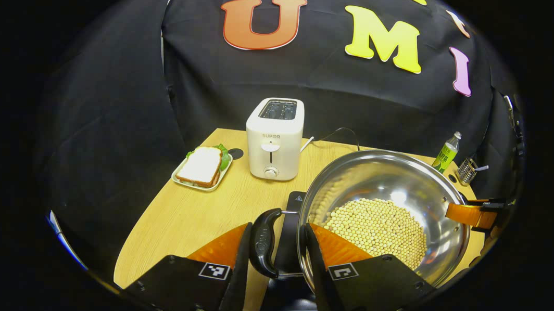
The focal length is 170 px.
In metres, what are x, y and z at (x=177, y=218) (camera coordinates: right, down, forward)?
(-0.206, 0.147, 0.277)

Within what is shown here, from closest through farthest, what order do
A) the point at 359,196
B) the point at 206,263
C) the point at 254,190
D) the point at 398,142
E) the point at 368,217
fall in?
the point at 206,263
the point at 368,217
the point at 359,196
the point at 254,190
the point at 398,142

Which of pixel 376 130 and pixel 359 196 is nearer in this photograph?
pixel 359 196

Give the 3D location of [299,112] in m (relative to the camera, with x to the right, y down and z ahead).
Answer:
(0.051, -0.115, 0.377)

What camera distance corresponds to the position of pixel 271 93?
1.845 ft

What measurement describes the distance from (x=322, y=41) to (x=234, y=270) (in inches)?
25.69

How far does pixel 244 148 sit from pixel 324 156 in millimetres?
243

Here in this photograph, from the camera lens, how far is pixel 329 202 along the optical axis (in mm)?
205

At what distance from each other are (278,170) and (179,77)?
0.58 meters

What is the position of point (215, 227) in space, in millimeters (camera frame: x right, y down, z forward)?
(-118, 154, 275)

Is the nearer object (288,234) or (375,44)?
(288,234)

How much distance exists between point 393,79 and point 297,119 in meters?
0.49

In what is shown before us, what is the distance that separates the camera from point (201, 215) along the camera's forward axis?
11.56 inches

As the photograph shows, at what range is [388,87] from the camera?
0.48 metres

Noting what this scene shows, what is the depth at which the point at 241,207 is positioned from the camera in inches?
12.60

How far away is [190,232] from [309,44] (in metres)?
0.68

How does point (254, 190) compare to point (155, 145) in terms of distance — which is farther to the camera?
point (155, 145)

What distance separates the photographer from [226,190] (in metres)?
0.36

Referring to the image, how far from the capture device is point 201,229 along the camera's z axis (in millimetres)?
266

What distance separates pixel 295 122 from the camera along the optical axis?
32.7cm

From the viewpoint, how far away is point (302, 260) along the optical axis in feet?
0.33

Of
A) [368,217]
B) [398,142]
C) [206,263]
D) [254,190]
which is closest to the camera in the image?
[206,263]

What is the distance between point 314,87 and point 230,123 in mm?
365
